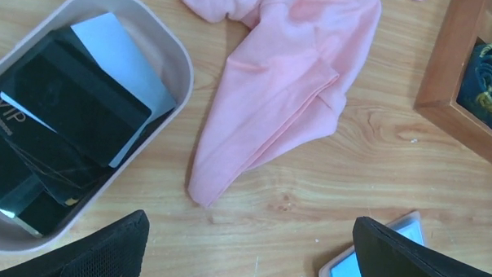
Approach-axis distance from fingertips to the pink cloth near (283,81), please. 19.6 centimeters
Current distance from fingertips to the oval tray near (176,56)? 17.4 centimeters
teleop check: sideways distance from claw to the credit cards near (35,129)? 14.6 centimeters to the left
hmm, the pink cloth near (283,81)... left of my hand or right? right
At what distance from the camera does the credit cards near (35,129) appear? 23.3 centimeters
